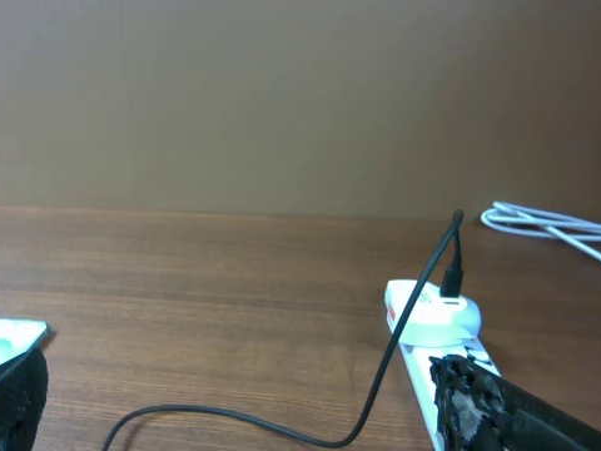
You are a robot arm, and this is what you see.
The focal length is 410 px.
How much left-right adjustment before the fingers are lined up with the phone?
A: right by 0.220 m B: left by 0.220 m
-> B
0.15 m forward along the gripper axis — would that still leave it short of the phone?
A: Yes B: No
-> A
